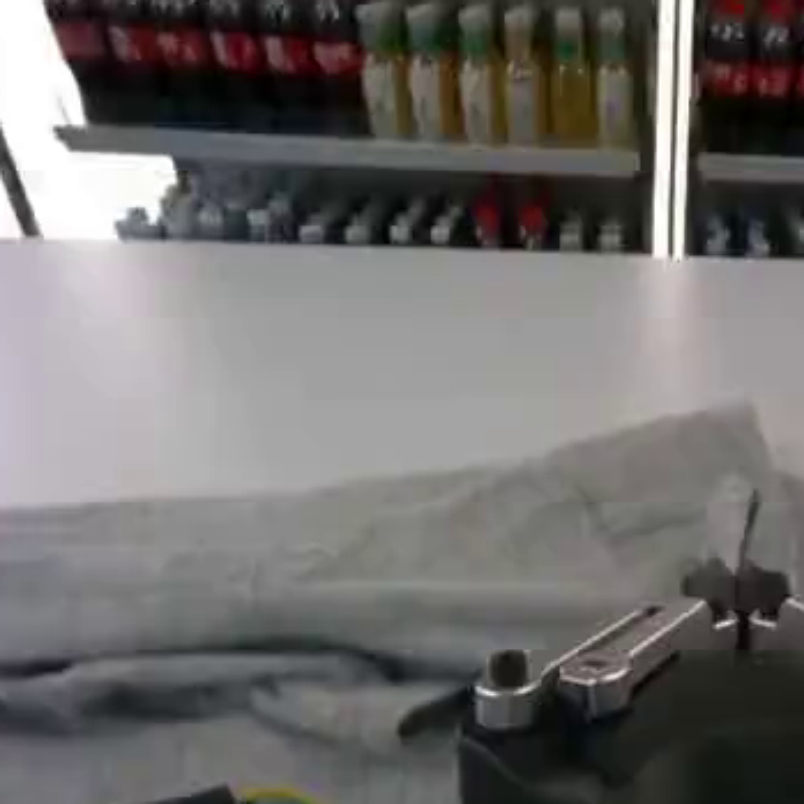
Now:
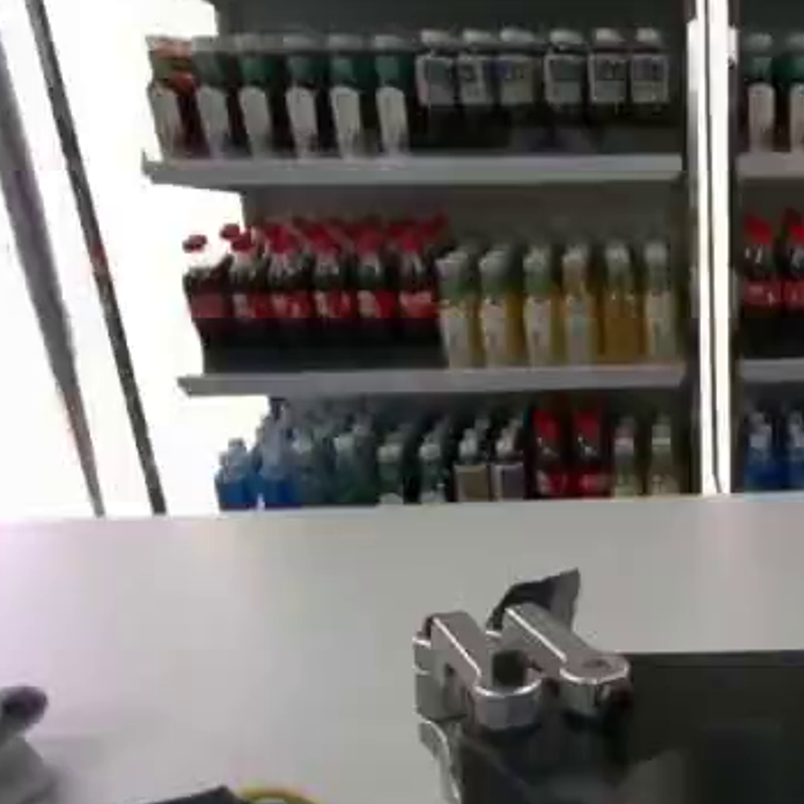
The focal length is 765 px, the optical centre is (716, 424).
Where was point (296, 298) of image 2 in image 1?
[188, 38]
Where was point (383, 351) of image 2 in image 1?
[298, 114]
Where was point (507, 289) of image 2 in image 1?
[441, 48]
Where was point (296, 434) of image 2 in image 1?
[205, 207]
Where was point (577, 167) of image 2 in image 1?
out of view
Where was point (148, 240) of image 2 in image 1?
out of view
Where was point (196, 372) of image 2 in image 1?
[78, 123]
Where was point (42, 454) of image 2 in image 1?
out of view
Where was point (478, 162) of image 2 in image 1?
out of view
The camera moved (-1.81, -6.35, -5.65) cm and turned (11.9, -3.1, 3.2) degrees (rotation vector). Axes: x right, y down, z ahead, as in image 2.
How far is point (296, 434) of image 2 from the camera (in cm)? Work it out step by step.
Same point in image 1: (205, 207)
Lens distortion: small
Without the rotation = (205, 207) rotated by (-11.9, 3.1, -3.2) degrees = (271, 401)
Shift in y = 401 - 434 = -33 px
Pixels from centre = 401 - 424 = -23 px
Depth = (focal length · move down - pixels from centre · move ahead) / shift = (765 · (-6.35) - (-23) · (-5.65)) / (-33) = (-4857.75 - 129.95) / (-33) = -4987.7 / (-33) = 151.1 cm
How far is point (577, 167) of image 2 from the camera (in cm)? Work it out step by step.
Same point in image 1: out of view, so can't triangulate
Estimated depth ≈ 127.6 cm
